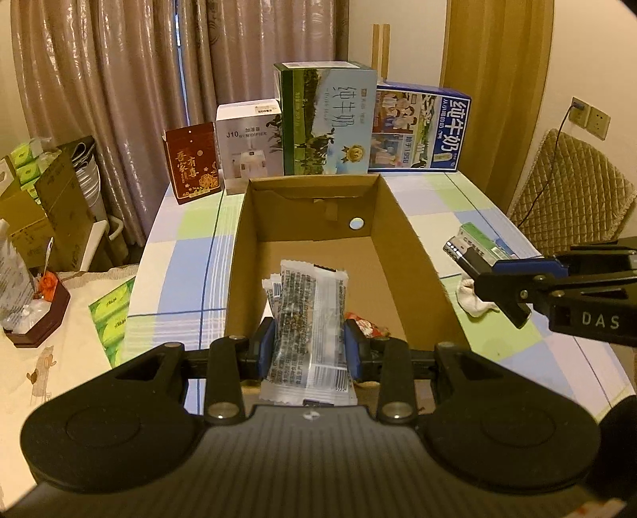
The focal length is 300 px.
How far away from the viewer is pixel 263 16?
104.1 centimetres

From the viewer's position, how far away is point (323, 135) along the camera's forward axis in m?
0.602

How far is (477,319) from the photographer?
400mm

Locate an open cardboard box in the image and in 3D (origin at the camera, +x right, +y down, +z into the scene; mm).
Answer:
[410,255], at (125, 3, 362)

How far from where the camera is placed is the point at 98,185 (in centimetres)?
117.6

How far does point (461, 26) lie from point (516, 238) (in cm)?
59.2

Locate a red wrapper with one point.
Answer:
(366,325)

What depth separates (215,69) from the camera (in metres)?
1.190

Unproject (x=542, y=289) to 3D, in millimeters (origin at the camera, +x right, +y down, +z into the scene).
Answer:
(124, 19, 124)

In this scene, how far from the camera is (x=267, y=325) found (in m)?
0.132

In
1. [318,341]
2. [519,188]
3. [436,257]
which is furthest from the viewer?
[519,188]

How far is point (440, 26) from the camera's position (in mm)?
586

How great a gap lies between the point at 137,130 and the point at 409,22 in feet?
4.392

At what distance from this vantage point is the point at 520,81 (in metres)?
0.690

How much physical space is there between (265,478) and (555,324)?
14.0 centimetres

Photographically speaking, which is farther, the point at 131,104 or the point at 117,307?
the point at 131,104

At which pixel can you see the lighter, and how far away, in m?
(457,248), 0.189 m

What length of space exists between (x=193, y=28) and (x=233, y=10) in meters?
0.205

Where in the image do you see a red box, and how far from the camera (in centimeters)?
(193,161), 57.4 centimeters

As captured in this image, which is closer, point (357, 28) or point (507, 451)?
point (507, 451)

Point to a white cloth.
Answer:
(473, 299)

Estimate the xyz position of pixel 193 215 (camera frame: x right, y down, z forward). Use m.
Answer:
(-0.246, -0.079, 0.588)

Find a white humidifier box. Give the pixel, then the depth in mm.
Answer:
(249, 147), 581 mm
